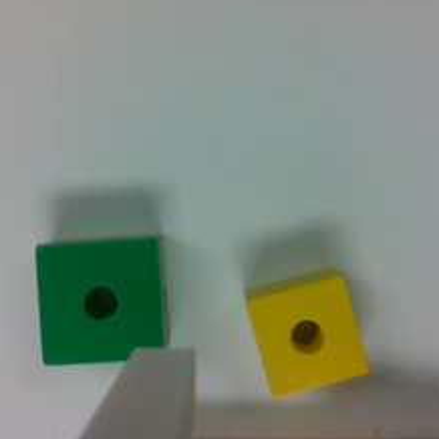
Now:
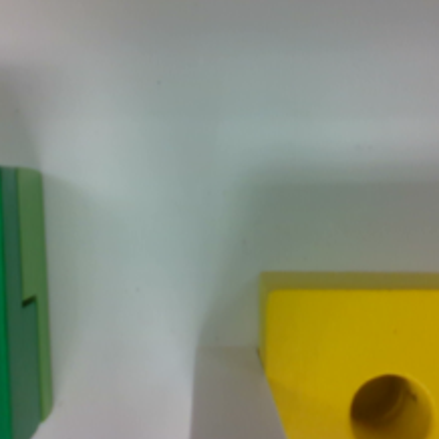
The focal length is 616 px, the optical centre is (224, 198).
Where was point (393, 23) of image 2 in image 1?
[322, 163]
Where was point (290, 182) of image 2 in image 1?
[276, 236]
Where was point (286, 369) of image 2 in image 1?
[274, 319]
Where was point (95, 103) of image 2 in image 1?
[187, 202]
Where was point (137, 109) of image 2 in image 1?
[206, 204]
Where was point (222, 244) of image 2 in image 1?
[245, 265]
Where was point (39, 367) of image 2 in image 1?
[166, 321]
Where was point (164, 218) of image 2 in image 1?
[218, 254]
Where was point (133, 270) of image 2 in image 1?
[205, 278]
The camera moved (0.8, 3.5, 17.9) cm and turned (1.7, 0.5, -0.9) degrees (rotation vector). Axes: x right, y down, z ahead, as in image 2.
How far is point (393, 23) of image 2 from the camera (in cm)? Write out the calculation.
Same point in image 1: (322, 163)
Lens distortion: small
With the camera's turn undone = (322, 163) rotated by (-1.7, -0.5, 0.9) degrees = (317, 183)
Parallax in y = 183 - 23 = 160 px
Pixels from centre = 183 - 198 = -15 px
Depth = (focal length * move down - pixels from centre * move ahead) / parallax = (616 * 3.5 - (-15) * 17.9) / 160 = (2156 - (-268.5)) / 160 = 2424.5 / 160 = 15.2 cm
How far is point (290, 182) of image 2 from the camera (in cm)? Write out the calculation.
Same point in image 1: (276, 236)
Lens distortion: small
With the camera's turn undone = (276, 236) rotated by (-1.7, -0.5, 0.9) degrees = (270, 255)
Parallax in y = 255 - 182 = 73 px
Pixels from centre = 255 - 198 = 57 px
Depth = (focal length * move down - pixels from centre * move ahead) / parallax = (616 * 3.5 - 57 * 17.9) / 73 = (2156 - 1020.3) / 73 = 1135.7 / 73 = 15.6 cm
